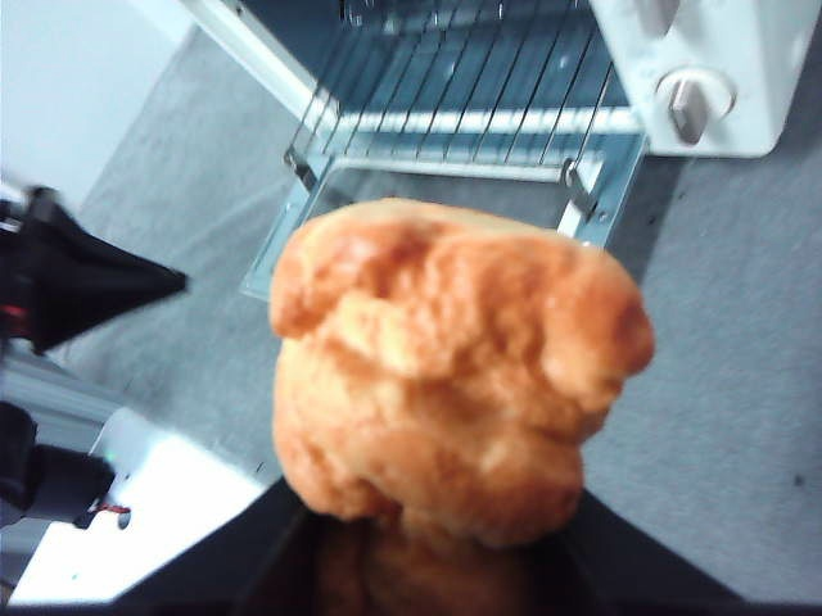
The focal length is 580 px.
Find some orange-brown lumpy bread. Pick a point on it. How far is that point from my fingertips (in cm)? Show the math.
Where the fingertips would meet: pixel (425, 445), depth ≈ 12.3 cm
Orange-brown lumpy bread: pixel (464, 343), depth ≈ 7.0 cm
Ahead = object depth - fingertip depth = 7.0 - 12.3 = -5.3 cm
Right of the fingertips ≈ 0.4 cm
Down from the fingertips ≈ -2.5 cm
Distance = sqrt(ahead^2 + right^2 + down^2) = sqrt((-5.3)^2 + 0.4^2 + (-2.5)^2) = 5.9 cm
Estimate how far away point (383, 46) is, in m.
0.504
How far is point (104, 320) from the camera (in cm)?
31.2
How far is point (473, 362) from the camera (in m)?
0.071
